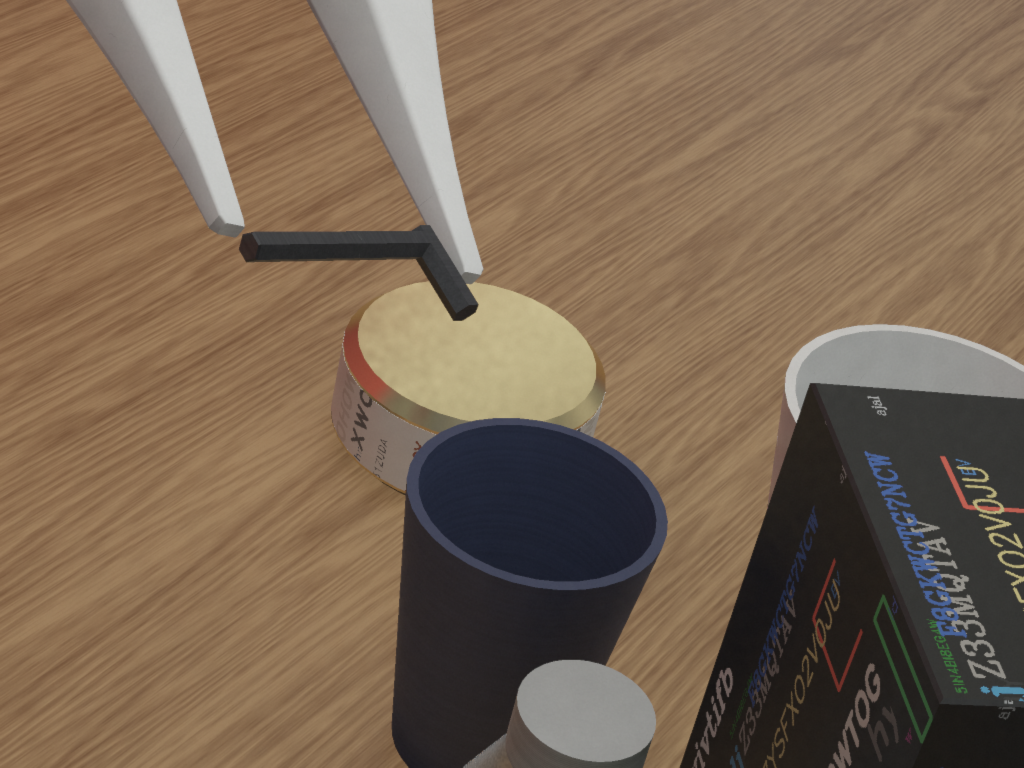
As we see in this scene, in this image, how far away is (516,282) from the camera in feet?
2.636

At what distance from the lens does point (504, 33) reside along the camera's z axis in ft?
3.153

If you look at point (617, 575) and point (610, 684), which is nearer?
point (610, 684)

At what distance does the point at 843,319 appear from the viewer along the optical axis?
2.712 ft

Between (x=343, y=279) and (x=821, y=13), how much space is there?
1.171 ft

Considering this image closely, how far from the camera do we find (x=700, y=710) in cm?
54.2

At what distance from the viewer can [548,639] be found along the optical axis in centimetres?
55.0

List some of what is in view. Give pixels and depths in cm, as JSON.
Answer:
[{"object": "can", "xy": [456, 373], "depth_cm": 69.0}]

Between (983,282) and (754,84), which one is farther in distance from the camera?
(754,84)

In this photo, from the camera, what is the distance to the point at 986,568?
44.3cm

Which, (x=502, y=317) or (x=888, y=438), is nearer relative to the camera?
(x=888, y=438)

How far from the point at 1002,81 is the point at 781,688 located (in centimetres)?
59.4

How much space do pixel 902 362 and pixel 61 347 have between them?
0.884ft

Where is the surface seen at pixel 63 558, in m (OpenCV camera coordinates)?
(-0.129, 0.050, 0.639)

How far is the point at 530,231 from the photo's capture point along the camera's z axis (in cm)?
83.4

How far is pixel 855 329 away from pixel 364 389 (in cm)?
15.0

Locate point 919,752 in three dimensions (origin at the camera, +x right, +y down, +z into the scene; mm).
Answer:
(76, 69, 416)

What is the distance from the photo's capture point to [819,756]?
0.464 m
